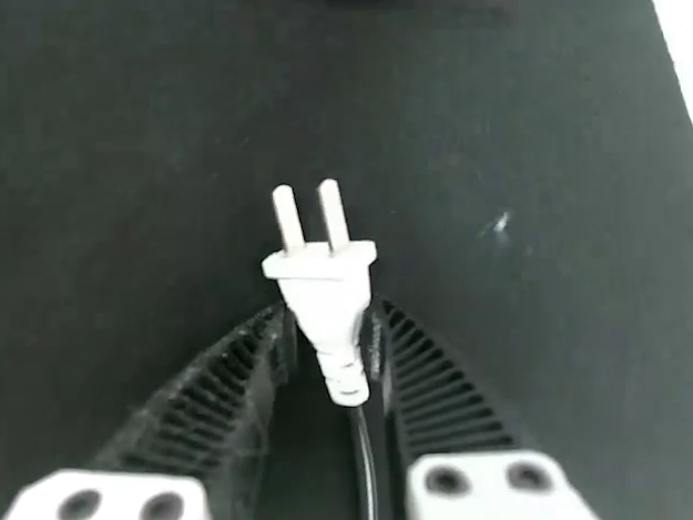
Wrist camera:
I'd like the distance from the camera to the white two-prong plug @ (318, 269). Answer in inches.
4.4 in
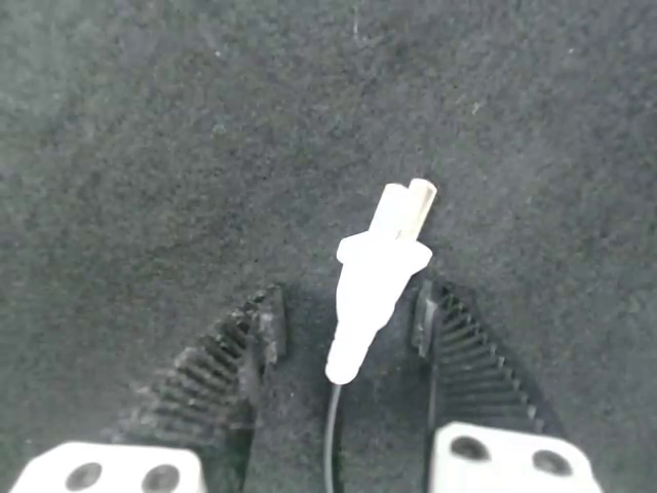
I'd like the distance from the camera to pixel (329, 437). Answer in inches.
5.1 in
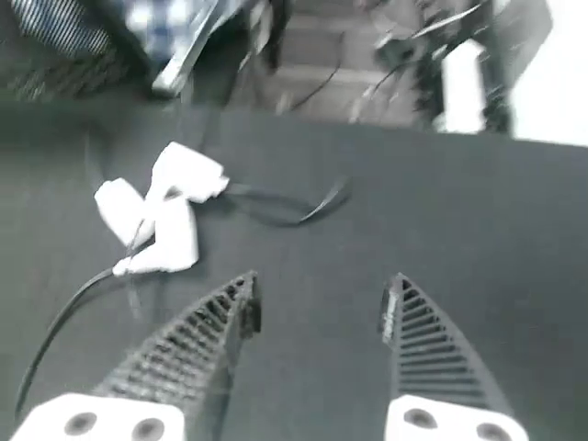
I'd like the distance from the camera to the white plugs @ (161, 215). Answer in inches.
13.2 in
